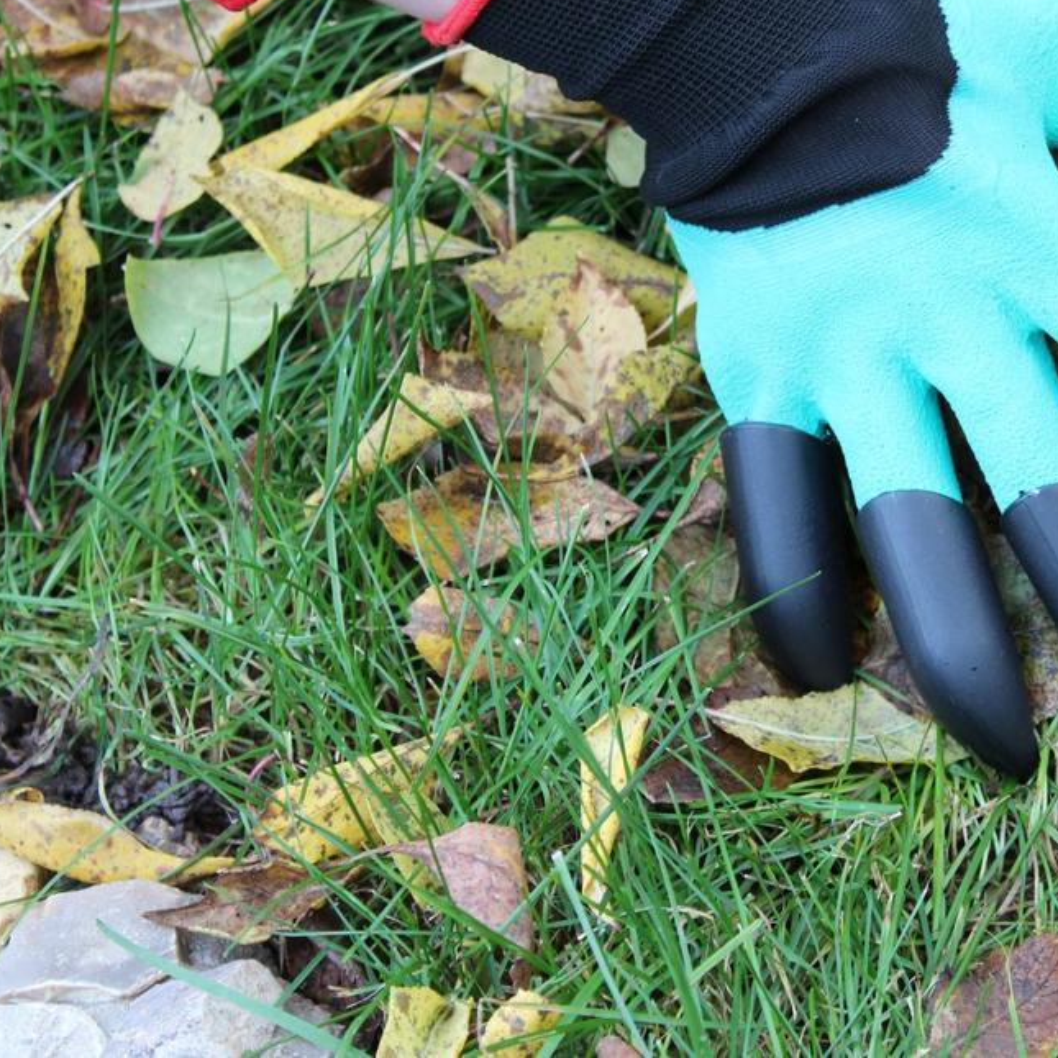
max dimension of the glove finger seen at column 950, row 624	8.0 centimetres
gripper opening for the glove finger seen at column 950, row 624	2.1 centimetres
